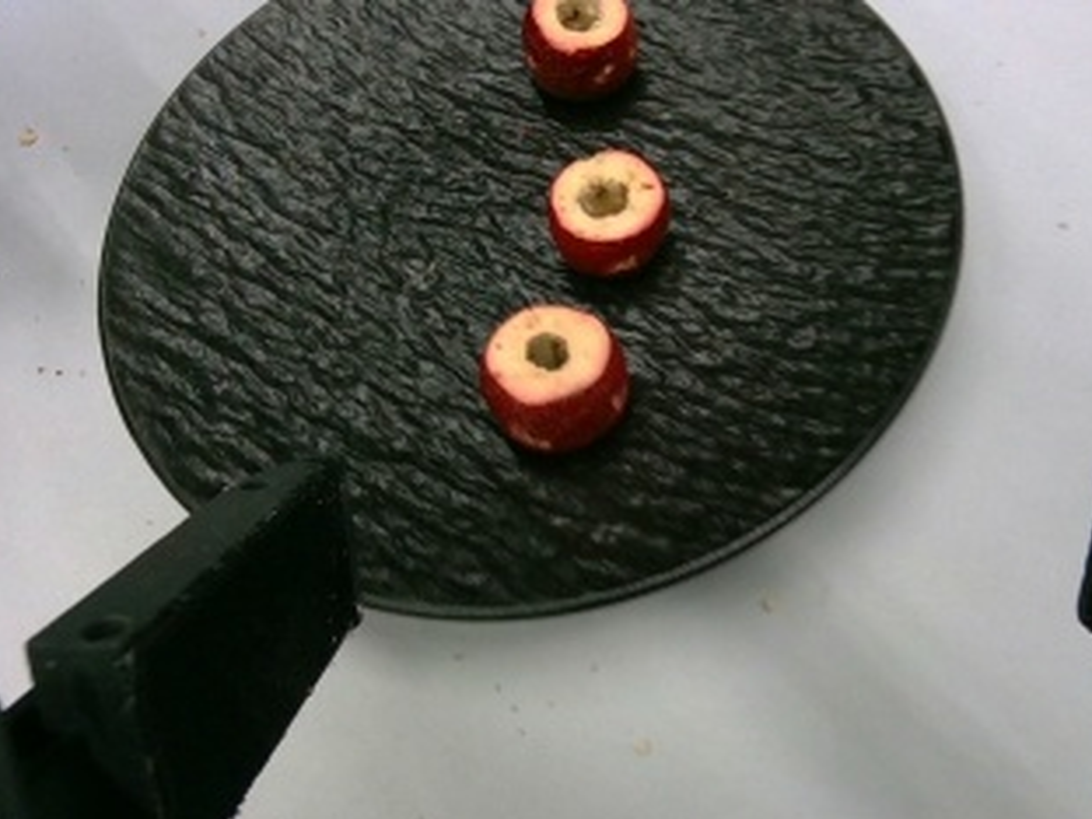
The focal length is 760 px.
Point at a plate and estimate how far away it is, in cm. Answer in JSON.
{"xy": [292, 264], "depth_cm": 19.3}
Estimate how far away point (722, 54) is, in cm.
20.9
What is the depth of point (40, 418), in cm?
19.4
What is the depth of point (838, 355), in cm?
16.5
